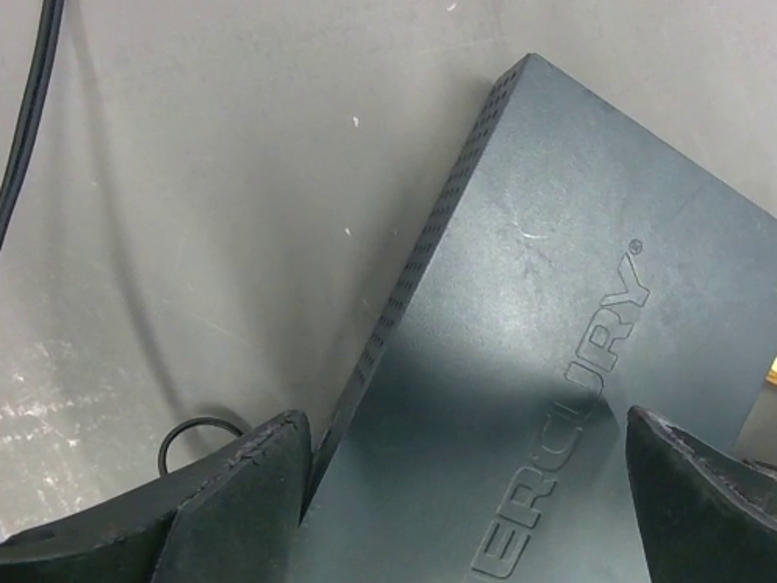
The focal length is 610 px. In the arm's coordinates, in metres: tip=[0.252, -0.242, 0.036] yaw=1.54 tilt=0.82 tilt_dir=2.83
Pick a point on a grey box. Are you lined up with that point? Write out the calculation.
Grey box: pixel (588, 278)
Spot straight below the gripper: (466, 425)
Error right in the image ~ 0.029 m
Error up in the image ~ 0.035 m
Image right, in the arm's axes = (cos(yaw), sin(yaw)) = (cos(1.54), sin(1.54)) = (0.031, 1.000)
Image up, in the arm's axes = (-sin(yaw), cos(yaw)) = (-1.000, 0.031)
Move = error right * image right + error up * image up = 0.029 * (0.031, 1.000) + 0.035 * (-1.000, 0.031) = (-0.034, 0.030) m
Goal = tip + move = (0.252, -0.242) + (-0.034, 0.030) = (0.218, -0.212) m
Distance to move = sqrt((-0.034)**2 + 0.030**2) = 0.045 m
Lined up (within 0.02 m)? 0.045 >= 0.02, so no
